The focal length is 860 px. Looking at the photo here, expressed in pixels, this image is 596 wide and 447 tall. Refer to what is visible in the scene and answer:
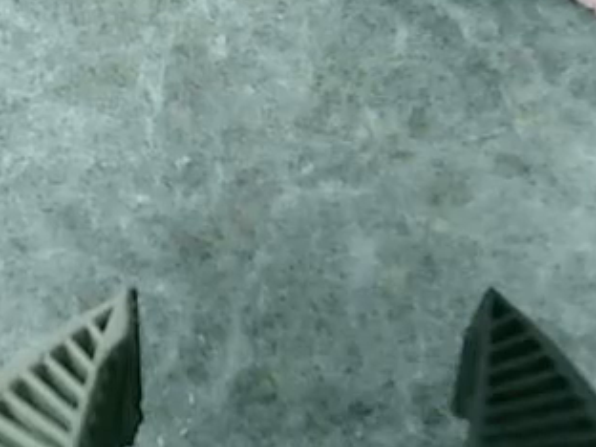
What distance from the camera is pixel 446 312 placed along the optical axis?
0.585 ft

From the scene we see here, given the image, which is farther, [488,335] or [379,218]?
[379,218]

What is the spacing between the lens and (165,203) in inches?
7.40

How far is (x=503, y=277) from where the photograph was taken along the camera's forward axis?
0.588 feet

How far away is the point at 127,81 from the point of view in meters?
0.196

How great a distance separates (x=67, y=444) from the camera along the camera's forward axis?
0.100 metres

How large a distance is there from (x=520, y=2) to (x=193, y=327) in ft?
0.332

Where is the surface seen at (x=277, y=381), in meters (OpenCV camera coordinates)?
(-0.004, 0.032, 0.177)

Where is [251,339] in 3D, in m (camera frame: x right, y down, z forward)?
(-0.010, 0.024, 0.179)

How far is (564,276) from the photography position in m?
0.179

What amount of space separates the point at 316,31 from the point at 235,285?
0.200ft

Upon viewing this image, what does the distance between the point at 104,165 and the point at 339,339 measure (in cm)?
6.5

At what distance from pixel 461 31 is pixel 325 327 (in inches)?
2.85

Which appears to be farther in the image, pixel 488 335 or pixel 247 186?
pixel 247 186

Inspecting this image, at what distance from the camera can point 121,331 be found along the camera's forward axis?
0.125m

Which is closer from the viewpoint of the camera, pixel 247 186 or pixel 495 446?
pixel 495 446

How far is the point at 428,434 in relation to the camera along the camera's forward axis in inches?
6.80

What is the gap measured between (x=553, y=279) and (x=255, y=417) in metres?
0.066

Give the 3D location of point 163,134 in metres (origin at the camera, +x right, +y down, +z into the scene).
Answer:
(-0.030, -0.020, 0.192)

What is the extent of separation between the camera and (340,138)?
0.620 ft

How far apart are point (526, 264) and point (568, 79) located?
0.042 m
